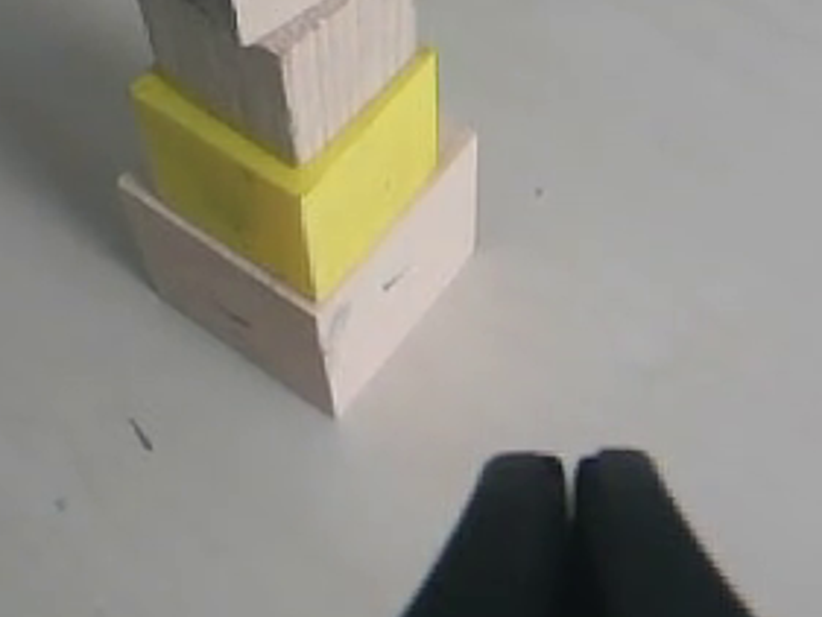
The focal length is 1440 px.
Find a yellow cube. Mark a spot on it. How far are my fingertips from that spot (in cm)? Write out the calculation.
Where the fingertips would meet: pixel (570, 563), depth ≈ 12.0 cm
Yellow cube: pixel (311, 217), depth ≈ 38.4 cm
Ahead = object depth - fingertip depth = 38.4 - 12.0 = 26.4 cm
Right of the fingertips ≈ -6.5 cm
Down from the fingertips ≈ -1.8 cm
Distance = √(ahead² + right² + down²) = √(26.4² + (-6.5)² + (-1.8)²) = 27.2 cm
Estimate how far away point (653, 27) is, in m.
0.59
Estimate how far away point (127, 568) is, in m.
0.46
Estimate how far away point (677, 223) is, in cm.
53.8
